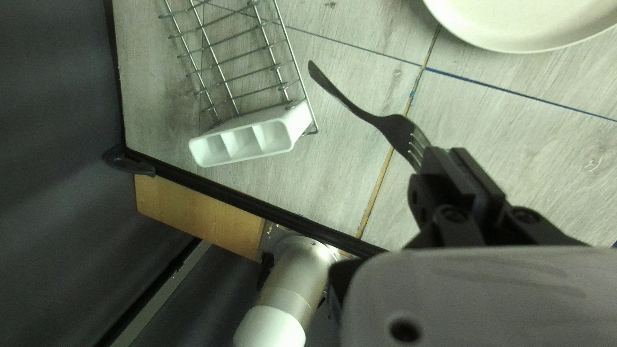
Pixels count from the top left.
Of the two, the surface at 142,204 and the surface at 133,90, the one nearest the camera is the surface at 133,90.
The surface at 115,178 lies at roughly 67 cm from the camera.
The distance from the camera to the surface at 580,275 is 7 cm.
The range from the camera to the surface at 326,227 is 61 cm.
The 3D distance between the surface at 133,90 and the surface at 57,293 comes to 38 cm.
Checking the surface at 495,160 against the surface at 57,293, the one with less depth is the surface at 495,160.
